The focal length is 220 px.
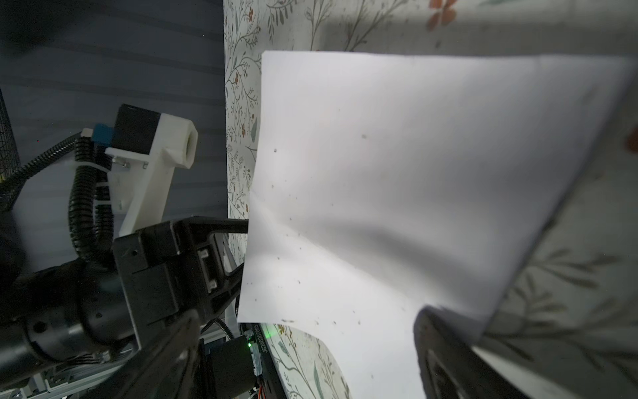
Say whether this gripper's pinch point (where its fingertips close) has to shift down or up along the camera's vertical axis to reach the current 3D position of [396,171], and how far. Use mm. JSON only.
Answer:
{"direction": "up", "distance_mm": 60}

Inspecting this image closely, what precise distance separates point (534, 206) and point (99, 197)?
22.1 cm

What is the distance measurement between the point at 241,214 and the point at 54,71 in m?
0.354

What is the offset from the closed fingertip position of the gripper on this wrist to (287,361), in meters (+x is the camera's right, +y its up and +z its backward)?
(-0.021, -0.115, -0.143)

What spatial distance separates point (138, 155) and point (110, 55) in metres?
0.365

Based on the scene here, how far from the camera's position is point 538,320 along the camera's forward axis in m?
0.063

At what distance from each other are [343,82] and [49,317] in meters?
0.200

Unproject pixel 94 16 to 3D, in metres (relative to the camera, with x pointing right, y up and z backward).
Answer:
(-0.334, 0.262, -0.350)

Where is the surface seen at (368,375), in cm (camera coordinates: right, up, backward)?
(3.5, -9.6, -12.6)

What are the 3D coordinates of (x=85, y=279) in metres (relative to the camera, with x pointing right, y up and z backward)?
(-0.135, -0.048, -0.135)

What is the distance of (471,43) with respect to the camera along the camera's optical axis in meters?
0.071

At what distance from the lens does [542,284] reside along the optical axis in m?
0.062

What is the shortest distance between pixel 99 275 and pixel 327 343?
0.153m

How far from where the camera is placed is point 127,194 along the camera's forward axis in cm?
15.5

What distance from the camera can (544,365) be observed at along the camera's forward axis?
0.206ft

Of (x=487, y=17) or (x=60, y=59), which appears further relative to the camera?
(x=60, y=59)

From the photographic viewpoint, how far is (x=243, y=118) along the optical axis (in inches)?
12.34

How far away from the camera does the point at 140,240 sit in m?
0.122

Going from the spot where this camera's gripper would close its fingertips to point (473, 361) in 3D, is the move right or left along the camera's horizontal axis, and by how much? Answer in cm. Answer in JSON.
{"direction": "right", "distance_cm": 5.1}

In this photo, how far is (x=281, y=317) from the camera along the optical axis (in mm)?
183

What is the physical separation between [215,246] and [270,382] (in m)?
0.208

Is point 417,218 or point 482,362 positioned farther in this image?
point 417,218

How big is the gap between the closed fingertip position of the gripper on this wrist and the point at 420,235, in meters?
0.059

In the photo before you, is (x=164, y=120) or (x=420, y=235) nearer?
(x=420, y=235)

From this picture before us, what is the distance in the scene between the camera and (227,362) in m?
0.288

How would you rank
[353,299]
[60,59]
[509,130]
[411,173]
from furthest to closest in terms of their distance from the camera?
[60,59]
[353,299]
[411,173]
[509,130]

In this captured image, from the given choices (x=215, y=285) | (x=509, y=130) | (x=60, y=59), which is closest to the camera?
(x=509, y=130)
